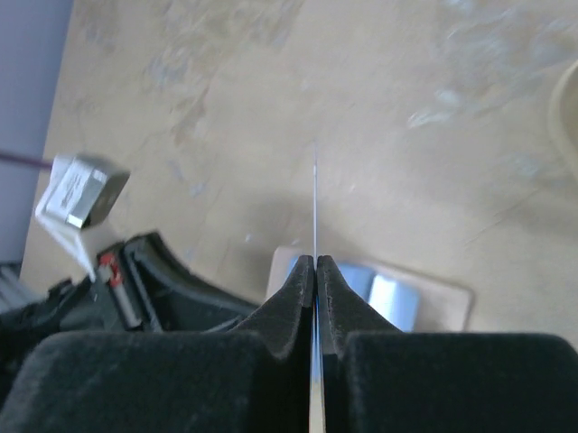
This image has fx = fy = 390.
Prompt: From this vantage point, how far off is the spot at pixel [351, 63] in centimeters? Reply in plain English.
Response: The distance from the camera to the spot at pixel [351, 63] is 33 cm.

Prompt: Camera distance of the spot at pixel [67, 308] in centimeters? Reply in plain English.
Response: The spot at pixel [67, 308] lies at roughly 26 cm from the camera.

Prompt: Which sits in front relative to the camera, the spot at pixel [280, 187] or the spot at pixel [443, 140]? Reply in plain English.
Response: Between the spot at pixel [443, 140] and the spot at pixel [280, 187], the nearer to the camera turns out to be the spot at pixel [443, 140].

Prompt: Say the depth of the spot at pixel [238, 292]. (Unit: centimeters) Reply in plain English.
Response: The distance from the camera to the spot at pixel [238, 292] is 39 cm.

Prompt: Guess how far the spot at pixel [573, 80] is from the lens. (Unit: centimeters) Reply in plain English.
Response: The spot at pixel [573, 80] appears at a camera distance of 24 cm.

